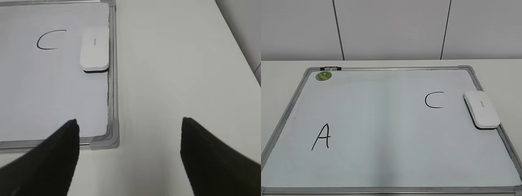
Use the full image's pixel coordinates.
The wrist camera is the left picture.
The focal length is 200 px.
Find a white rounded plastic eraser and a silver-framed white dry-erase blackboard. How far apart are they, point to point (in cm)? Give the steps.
White rounded plastic eraser: at (96, 47), depth ≈ 43.3 cm
Silver-framed white dry-erase blackboard: at (113, 61), depth ≈ 44.7 cm
Difference across the image ≈ 4.5 cm
Depth difference = 44.7 - 43.3 = 1.4 cm
Straight-line distance = sqrt(difference across the image^2 + depth difference^2) = sqrt(4.5^2 + 1.4^2) = 4.7 cm
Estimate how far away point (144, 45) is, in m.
0.485
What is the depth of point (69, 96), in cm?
38.9
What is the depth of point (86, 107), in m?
0.373
